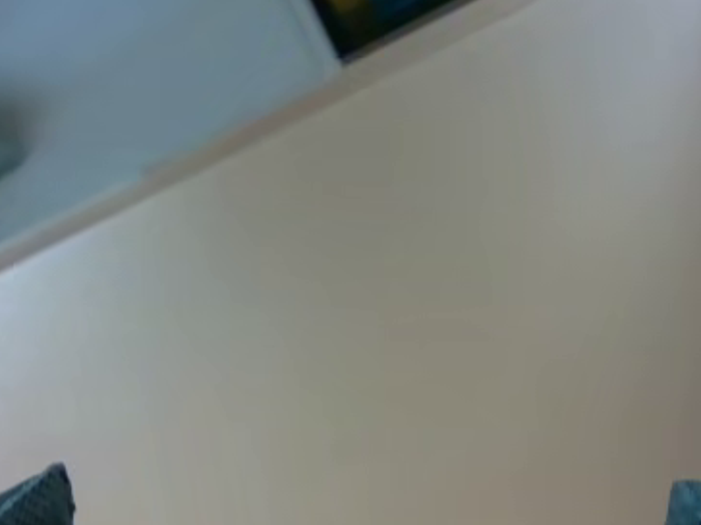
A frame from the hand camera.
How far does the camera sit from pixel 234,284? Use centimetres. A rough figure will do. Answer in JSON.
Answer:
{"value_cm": 74}
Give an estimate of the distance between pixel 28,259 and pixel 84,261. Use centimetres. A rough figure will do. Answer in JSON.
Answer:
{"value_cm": 8}
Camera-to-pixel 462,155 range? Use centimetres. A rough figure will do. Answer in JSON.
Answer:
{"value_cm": 70}
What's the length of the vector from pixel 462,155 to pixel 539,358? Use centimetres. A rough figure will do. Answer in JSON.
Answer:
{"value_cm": 24}
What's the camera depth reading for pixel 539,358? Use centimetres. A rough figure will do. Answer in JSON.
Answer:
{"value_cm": 66}
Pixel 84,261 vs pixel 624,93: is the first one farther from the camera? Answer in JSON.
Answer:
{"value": true}
